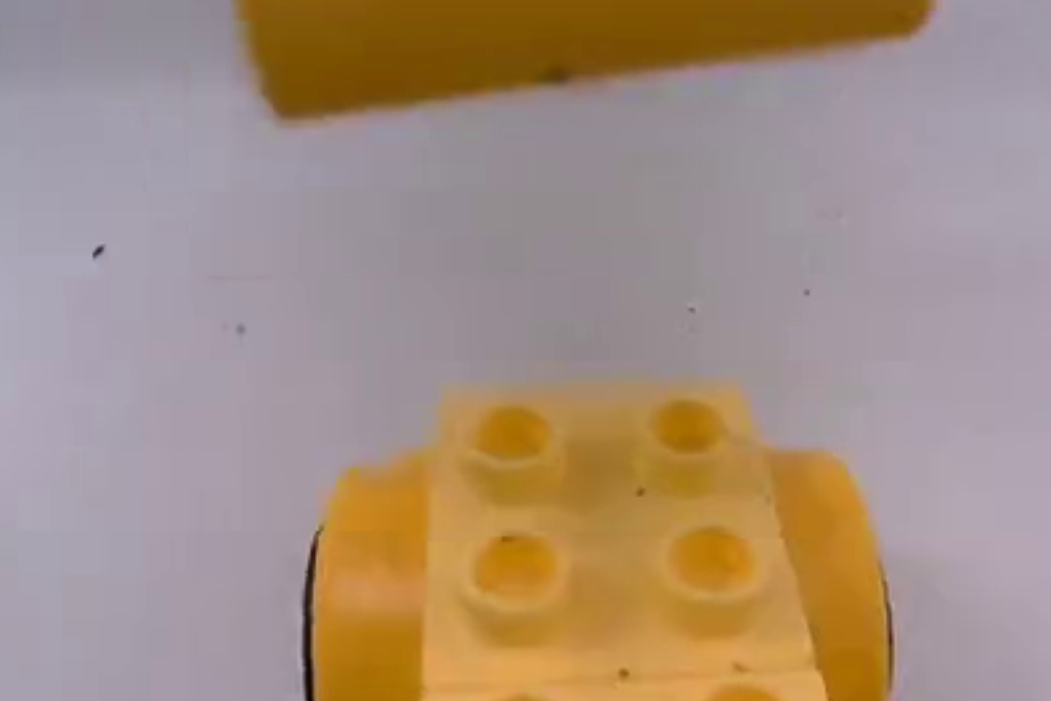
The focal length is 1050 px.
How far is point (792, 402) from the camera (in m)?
0.166
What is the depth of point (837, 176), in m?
0.218
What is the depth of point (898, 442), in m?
0.159
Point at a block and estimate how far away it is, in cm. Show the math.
Pixel: (603, 519)
Edges: (428, 542), (775, 522)
Size in the image = √((775 − 428)² + (542 − 522)²) = 348 px
Physical size ≈ 3.1 cm
Depth = focal length × physical size / size in the image = 1050 × 3.1 / 348 = 9.4 cm
